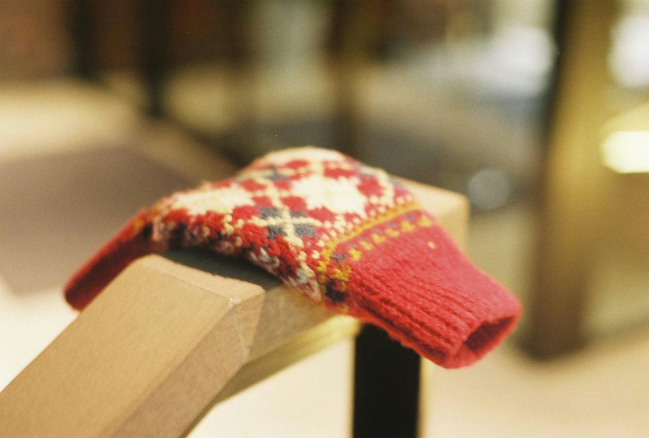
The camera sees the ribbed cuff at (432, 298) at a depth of 358 millimeters.
